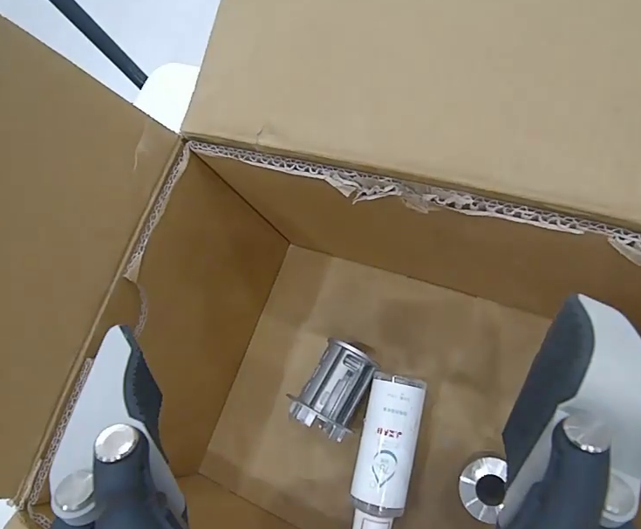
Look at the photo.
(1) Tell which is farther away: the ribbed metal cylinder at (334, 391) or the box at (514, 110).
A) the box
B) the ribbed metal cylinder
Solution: B)
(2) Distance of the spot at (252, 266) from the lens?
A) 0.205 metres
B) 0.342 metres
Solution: B)
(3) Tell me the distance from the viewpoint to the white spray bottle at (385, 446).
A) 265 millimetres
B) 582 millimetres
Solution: A)
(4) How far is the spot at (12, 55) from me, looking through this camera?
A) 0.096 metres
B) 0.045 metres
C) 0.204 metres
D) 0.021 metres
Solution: C)
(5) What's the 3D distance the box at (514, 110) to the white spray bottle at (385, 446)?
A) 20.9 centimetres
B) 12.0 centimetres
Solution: A)
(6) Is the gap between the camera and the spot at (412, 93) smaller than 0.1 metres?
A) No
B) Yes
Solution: A)
